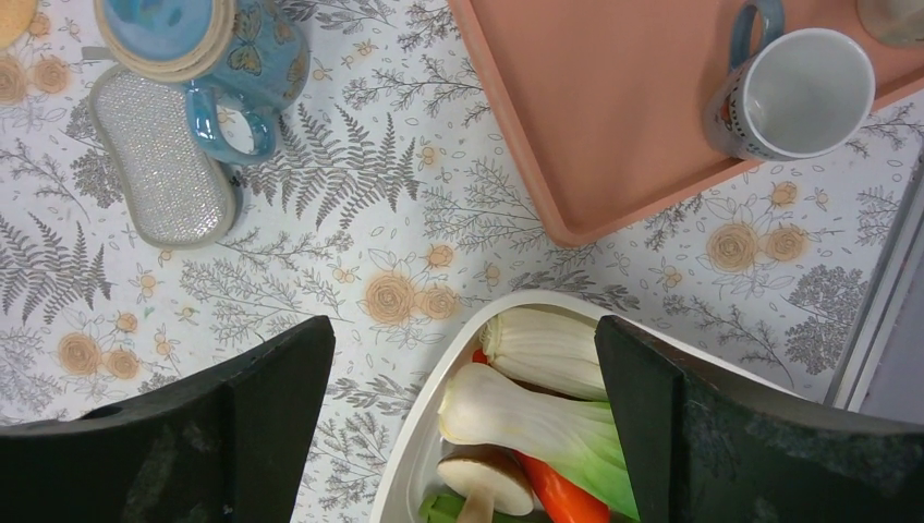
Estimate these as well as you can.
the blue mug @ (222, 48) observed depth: 10 in
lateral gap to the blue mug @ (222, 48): 5 in left
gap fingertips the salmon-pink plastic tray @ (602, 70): 11 in
